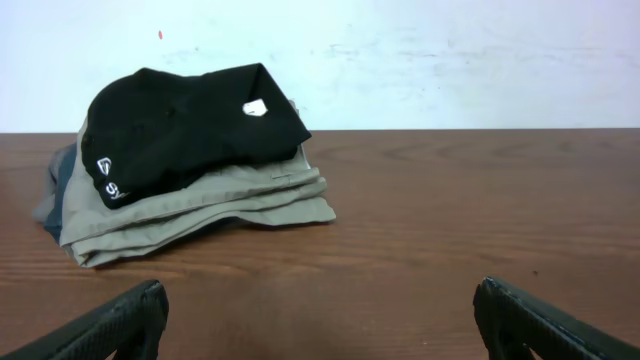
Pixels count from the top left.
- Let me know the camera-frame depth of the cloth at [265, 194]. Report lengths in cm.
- 35.6 cm
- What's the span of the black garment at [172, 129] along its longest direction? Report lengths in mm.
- 230 mm
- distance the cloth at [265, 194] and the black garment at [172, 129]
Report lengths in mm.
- 117 mm
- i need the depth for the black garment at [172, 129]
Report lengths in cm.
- 33.4 cm
